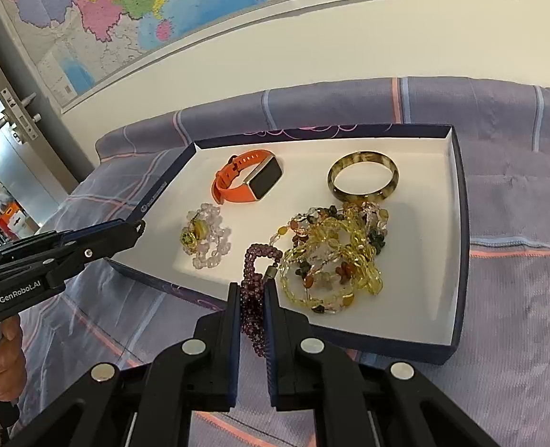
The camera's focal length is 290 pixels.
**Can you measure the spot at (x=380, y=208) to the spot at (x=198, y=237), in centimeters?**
15.5 centimeters.

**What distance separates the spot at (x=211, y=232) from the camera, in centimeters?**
25.9 centimeters.

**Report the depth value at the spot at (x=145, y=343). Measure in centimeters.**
20.2 centimeters.

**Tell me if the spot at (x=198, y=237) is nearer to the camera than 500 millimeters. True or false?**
True.

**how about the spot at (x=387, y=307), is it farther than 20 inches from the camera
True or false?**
False.

